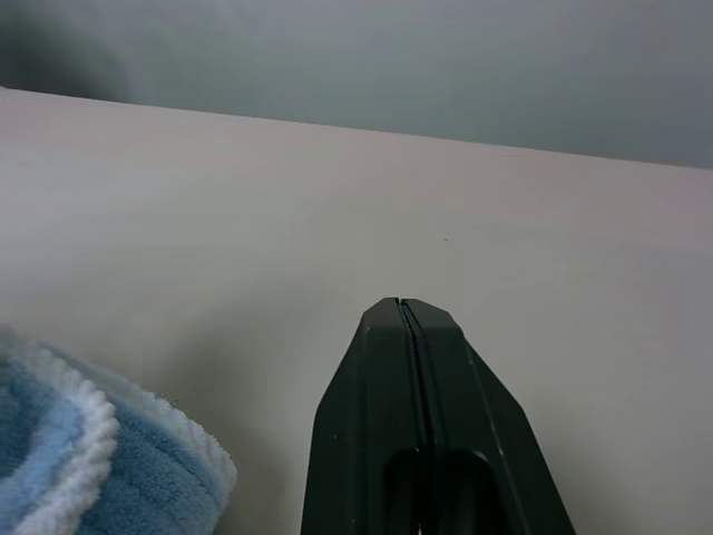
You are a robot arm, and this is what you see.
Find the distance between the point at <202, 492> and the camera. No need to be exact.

12 centimetres

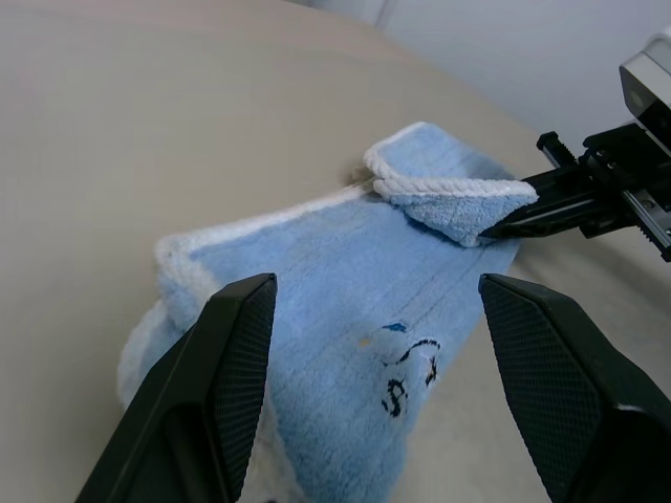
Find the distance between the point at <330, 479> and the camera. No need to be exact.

12 centimetres

